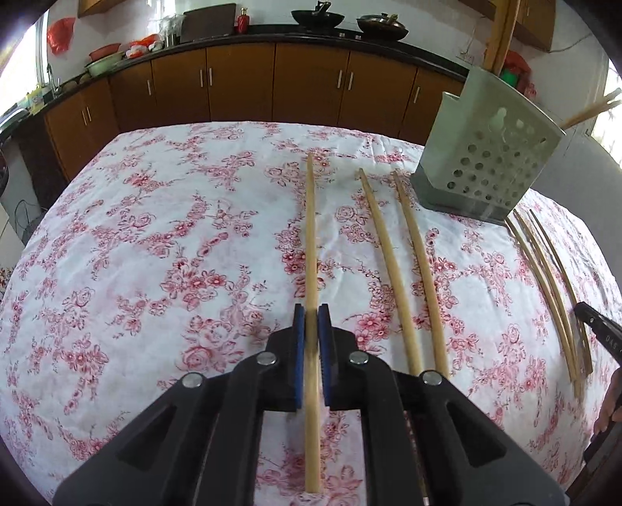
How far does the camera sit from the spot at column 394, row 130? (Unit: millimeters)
~1193 millimeters
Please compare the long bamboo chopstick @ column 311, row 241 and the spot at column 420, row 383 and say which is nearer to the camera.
the spot at column 420, row 383
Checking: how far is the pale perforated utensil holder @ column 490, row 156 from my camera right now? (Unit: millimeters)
~149 millimeters
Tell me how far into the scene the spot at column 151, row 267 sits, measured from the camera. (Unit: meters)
~0.132 meters
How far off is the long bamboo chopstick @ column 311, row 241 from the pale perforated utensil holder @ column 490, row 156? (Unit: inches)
~6.8 inches
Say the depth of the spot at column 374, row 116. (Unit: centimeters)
~113.7 centimeters
